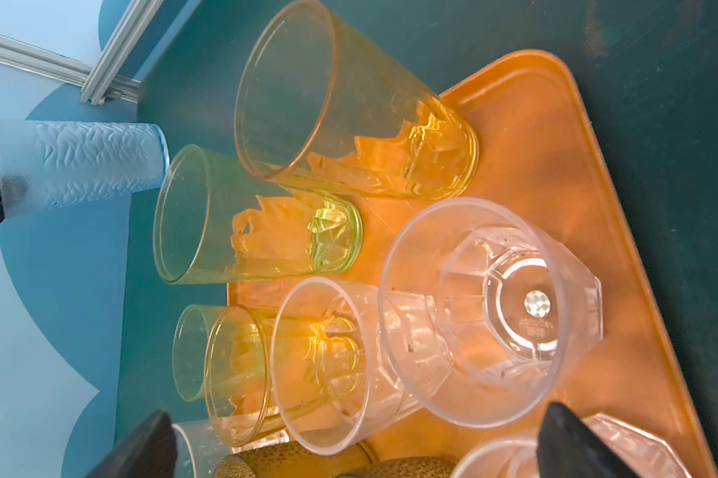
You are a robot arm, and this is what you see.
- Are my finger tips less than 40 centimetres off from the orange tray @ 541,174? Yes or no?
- Yes
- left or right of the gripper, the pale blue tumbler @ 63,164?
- I'd say left.
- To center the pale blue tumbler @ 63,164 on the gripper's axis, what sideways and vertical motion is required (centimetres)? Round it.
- The gripper should go 27 centimetres left and 7 centimetres down.
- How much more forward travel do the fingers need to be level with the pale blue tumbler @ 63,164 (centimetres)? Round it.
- 32 centimetres more.
